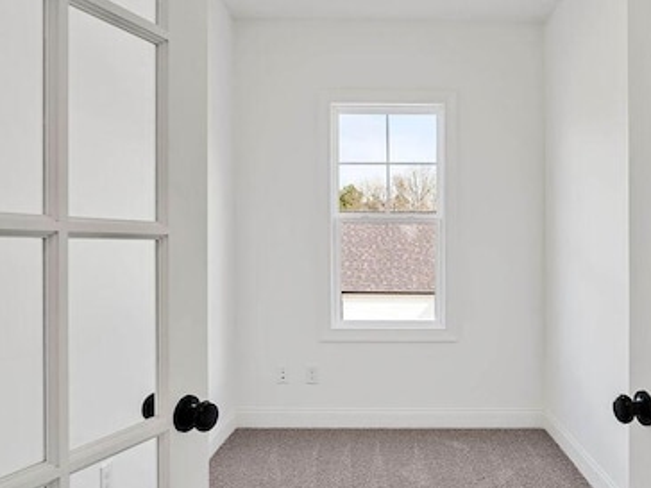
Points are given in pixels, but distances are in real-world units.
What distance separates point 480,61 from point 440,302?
164 cm

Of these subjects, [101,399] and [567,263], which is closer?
[101,399]

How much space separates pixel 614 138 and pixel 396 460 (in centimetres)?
207

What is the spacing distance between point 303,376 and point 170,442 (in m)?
3.07

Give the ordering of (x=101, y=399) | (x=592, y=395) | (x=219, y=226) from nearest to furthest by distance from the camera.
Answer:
(x=101, y=399) → (x=592, y=395) → (x=219, y=226)

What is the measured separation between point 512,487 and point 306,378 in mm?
1597

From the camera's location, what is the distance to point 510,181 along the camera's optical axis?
3963 mm

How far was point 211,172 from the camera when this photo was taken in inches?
140

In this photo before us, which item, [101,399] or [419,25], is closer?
[101,399]

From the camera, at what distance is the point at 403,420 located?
4.00 meters

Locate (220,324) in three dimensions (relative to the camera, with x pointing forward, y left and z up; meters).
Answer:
(3.70, 0.61, -0.48)

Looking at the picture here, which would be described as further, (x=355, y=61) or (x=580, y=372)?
(x=355, y=61)

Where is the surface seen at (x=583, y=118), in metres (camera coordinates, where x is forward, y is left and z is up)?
(3.15, -1.40, 0.68)

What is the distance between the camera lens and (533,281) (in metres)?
3.95

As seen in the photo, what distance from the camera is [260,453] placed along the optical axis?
3594 millimetres

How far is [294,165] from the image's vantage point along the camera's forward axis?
13.5 feet

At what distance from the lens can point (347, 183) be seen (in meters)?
4.14

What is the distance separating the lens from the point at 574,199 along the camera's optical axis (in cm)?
331

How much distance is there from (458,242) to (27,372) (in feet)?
11.0

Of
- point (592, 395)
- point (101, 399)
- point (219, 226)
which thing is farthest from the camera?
point (219, 226)

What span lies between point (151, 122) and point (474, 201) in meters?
3.18

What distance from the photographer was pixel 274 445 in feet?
12.2

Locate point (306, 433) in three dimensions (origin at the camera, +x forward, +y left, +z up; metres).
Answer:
(3.94, 0.11, -1.23)
